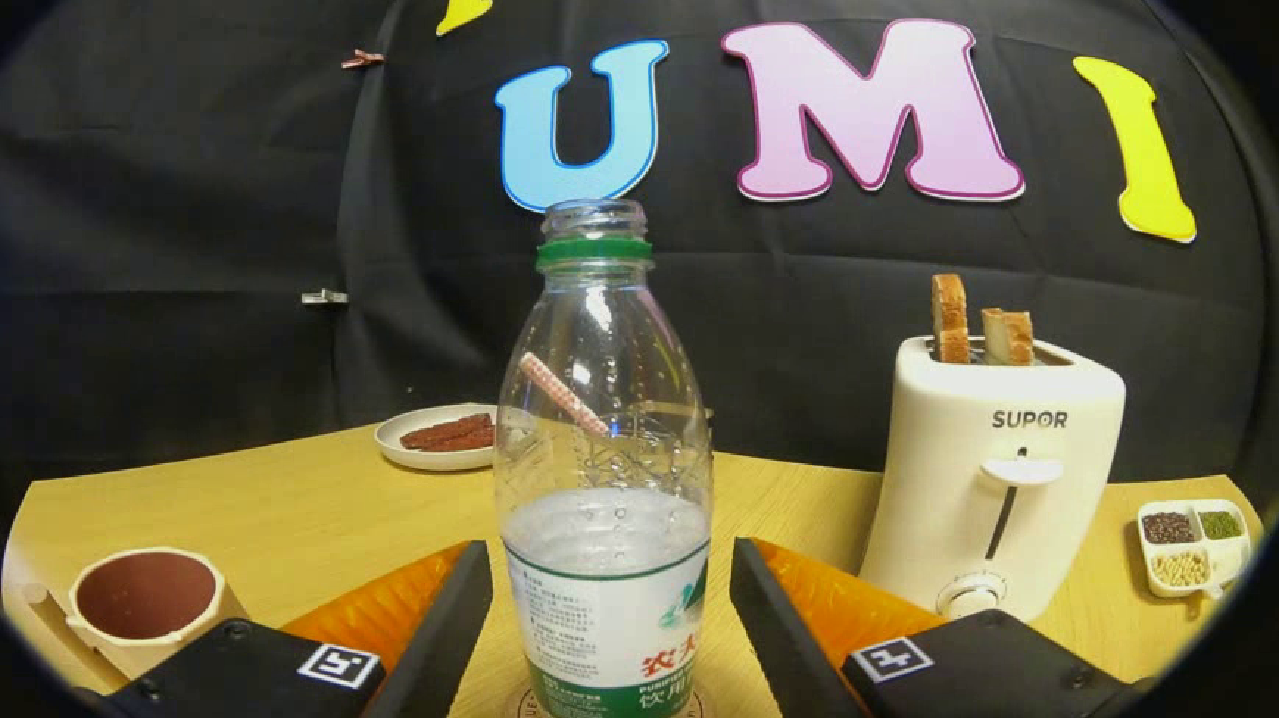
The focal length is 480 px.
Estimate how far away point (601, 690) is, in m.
0.109
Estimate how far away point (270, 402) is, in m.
0.908
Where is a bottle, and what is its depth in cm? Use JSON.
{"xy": [604, 498], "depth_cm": 11.0}
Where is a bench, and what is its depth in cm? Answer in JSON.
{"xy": [306, 512], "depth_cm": 39.1}
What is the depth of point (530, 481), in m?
0.115
